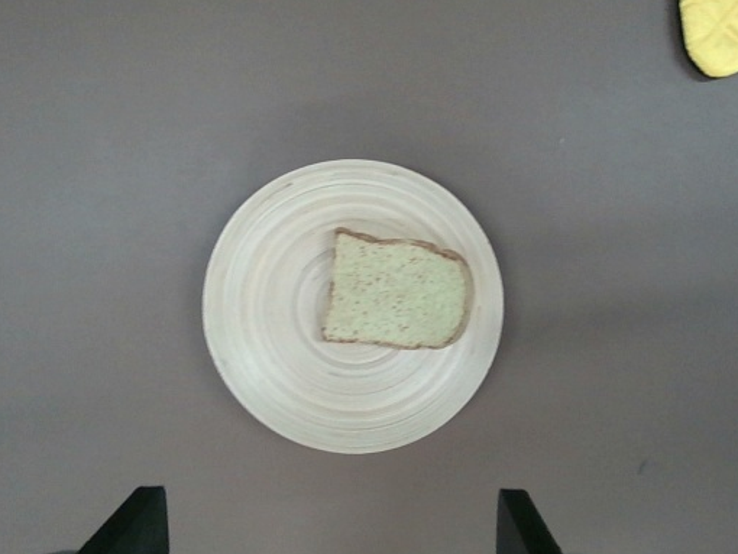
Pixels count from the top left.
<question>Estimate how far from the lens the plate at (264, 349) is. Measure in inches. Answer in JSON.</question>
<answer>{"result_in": 22.9}</answer>
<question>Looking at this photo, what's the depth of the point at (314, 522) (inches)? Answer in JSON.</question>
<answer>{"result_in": 24.6}</answer>
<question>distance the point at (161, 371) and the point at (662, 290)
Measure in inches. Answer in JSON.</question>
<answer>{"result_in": 21.7}</answer>
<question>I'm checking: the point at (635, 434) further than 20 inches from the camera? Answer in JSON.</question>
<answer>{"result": true}</answer>
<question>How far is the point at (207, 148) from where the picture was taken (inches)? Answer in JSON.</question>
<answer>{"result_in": 22.9}</answer>
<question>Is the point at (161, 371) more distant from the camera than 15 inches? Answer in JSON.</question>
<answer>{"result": true}</answer>
